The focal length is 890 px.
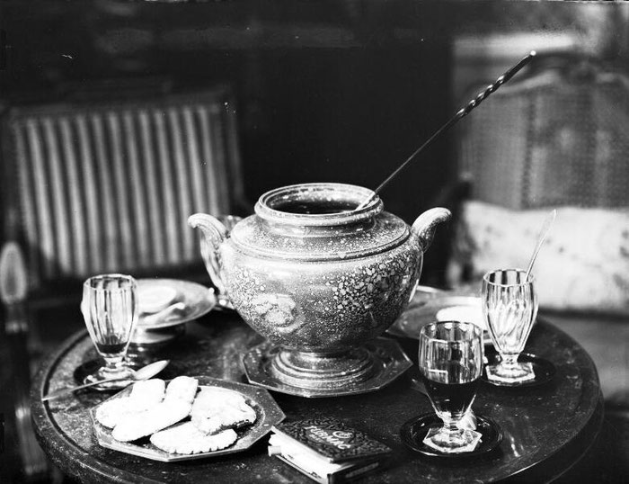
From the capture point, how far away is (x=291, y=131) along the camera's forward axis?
8.07ft

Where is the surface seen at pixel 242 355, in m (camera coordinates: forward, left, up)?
(1.23, 0.10, -0.16)

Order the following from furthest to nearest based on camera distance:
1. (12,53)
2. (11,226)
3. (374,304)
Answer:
1. (12,53)
2. (11,226)
3. (374,304)

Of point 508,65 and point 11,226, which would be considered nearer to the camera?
point 11,226

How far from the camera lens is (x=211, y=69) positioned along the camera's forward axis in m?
2.38

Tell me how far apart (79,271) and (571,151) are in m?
1.23

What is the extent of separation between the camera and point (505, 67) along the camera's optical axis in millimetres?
2572

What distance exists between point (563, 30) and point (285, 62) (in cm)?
81

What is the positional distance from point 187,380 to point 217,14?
1.49 m

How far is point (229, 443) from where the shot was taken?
0.98 m

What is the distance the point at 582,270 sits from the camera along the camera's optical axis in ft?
6.51

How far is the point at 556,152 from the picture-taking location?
7.27 feet

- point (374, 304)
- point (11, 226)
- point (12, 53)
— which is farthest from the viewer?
point (12, 53)

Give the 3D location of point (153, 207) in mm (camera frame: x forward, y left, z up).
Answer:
(2018, 368, 79)

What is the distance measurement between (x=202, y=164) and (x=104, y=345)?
0.91 m

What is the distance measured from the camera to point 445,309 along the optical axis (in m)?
1.33

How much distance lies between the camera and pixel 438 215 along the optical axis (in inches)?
45.3

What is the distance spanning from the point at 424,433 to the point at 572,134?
1.40m

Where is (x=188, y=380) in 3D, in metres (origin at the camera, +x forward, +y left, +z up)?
(1.11, 0.16, -0.17)

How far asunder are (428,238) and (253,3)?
144 centimetres

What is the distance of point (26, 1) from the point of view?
229 centimetres
